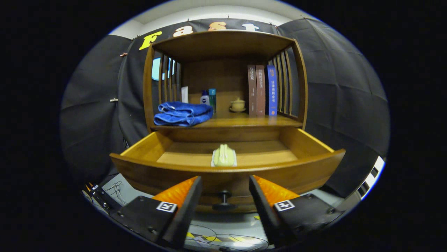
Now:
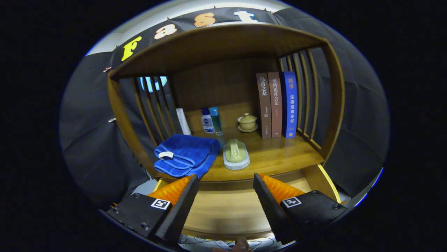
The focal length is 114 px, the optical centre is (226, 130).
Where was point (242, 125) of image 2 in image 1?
[233, 106]
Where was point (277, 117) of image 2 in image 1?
[261, 96]
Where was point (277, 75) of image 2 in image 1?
[262, 67]
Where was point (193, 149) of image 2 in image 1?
[193, 107]
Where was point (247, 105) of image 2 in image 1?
[239, 93]
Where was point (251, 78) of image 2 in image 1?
[244, 72]
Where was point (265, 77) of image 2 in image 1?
[254, 67]
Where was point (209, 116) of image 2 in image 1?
[207, 96]
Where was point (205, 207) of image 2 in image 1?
[190, 164]
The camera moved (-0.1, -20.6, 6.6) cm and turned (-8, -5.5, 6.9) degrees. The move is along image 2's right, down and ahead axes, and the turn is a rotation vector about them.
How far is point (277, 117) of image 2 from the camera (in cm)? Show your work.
Same point in image 1: (261, 96)
Lens distortion: too large to triangulate
Estimated depth ≈ 37.0 cm
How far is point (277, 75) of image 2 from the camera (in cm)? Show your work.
Same point in image 1: (262, 67)
Lens distortion: too large to triangulate
Estimated depth ≈ 29.8 cm
